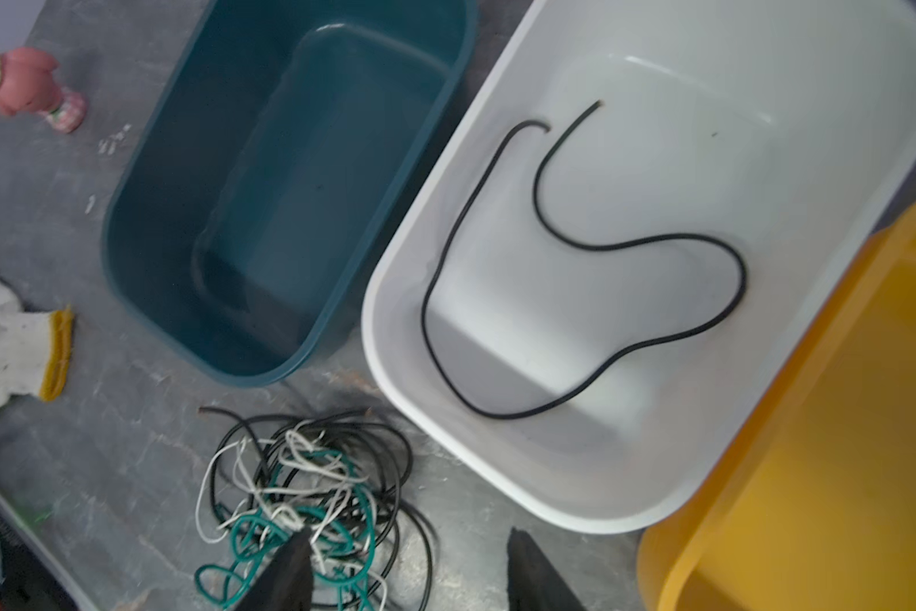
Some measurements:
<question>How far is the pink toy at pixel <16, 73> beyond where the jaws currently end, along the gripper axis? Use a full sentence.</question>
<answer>In the pointing direction, the distance still to close between the jaws and the pink toy at pixel <16, 73> is 0.288 m.</answer>
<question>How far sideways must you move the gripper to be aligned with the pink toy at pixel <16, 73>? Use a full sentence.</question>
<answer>The off-center distance of the pink toy at pixel <16, 73> from the gripper centerline is 0.296 m to the left.</answer>
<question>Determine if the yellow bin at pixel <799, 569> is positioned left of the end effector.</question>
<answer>No.</answer>
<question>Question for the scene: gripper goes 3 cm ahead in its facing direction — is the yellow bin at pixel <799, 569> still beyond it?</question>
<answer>Yes.</answer>
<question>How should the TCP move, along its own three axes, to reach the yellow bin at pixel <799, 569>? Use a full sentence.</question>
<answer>The fingertips will meet the yellow bin at pixel <799, 569> after a gripper-frame move of 0.198 m to the right, 0.100 m down and 0.059 m forward.</answer>
